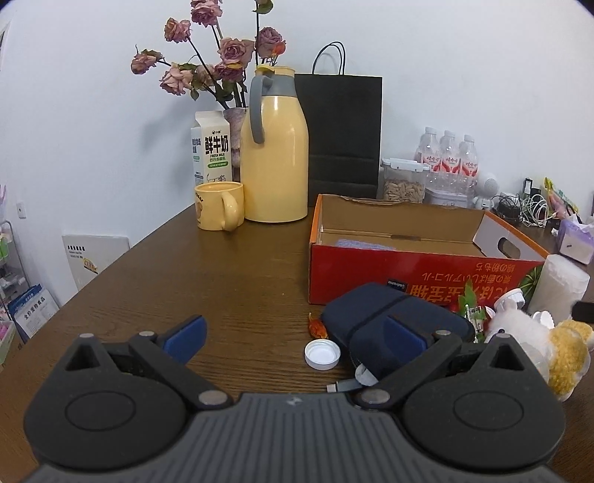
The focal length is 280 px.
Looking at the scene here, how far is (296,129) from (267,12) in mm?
249

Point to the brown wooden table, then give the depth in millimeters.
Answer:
(222,268), 371 millimeters

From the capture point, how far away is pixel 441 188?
0.655 m

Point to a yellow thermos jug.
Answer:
(274, 148)

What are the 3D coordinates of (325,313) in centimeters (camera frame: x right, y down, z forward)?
(2.7, 5.7, 23.6)

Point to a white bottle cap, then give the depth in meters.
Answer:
[322,354], 0.216 meters

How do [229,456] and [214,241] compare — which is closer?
[229,456]

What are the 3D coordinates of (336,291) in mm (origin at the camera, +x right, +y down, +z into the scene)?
(43, 44, 283)

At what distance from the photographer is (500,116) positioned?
0.602m

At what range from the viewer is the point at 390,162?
1.962 feet

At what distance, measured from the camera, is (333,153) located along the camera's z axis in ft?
2.016

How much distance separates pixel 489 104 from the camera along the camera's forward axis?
595 mm

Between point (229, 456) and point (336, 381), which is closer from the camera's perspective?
point (229, 456)

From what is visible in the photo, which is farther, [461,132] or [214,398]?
[461,132]

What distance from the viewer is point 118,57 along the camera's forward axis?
0.620 m

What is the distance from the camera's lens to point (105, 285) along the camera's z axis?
31.3cm

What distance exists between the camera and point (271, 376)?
0.670 ft

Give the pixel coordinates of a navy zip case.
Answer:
(382,314)

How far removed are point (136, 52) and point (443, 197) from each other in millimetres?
1018

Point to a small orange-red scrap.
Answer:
(317, 327)

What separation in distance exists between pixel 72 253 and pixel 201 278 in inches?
40.49

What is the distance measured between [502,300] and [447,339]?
23.4 cm

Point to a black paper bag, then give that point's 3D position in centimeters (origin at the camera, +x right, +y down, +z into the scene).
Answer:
[340,134], at (10.3, -26.3, 59.5)
